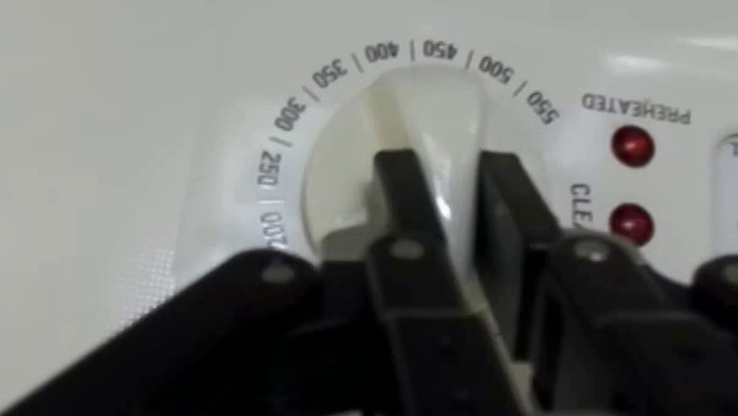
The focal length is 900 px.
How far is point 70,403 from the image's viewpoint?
3.72 inches

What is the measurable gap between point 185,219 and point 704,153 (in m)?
0.115

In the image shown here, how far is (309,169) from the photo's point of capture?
0.620 ft

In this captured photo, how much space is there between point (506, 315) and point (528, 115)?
0.222 feet

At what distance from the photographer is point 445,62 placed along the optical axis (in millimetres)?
204

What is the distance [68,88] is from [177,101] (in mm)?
24

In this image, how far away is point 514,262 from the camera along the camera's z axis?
0.469 feet

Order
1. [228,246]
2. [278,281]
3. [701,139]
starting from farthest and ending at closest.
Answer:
[701,139] → [228,246] → [278,281]

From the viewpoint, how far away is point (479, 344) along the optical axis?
10.2 cm

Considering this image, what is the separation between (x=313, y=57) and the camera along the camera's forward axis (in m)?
0.200

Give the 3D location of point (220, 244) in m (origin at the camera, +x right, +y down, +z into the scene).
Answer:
(-0.031, 0.008, 0.187)

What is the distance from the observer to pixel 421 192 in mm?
151

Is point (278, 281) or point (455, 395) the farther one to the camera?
point (278, 281)

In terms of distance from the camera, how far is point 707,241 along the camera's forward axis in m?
0.202

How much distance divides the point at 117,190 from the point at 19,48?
4.0 centimetres

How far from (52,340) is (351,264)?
7.6 cm

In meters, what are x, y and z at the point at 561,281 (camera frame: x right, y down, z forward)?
(0.025, 0.010, 0.125)

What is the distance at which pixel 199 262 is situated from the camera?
0.610 ft

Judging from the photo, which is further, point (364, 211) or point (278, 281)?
point (364, 211)

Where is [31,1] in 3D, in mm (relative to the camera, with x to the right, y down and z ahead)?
(-77, -47, 196)

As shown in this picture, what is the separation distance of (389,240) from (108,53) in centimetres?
9.6

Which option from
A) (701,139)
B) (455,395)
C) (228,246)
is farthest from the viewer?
(701,139)
